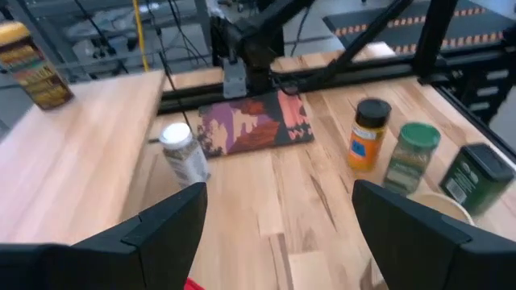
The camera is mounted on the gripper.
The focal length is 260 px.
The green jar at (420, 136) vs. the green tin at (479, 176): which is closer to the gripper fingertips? the green jar
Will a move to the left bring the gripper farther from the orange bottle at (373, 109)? yes
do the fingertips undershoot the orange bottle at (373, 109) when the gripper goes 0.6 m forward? no
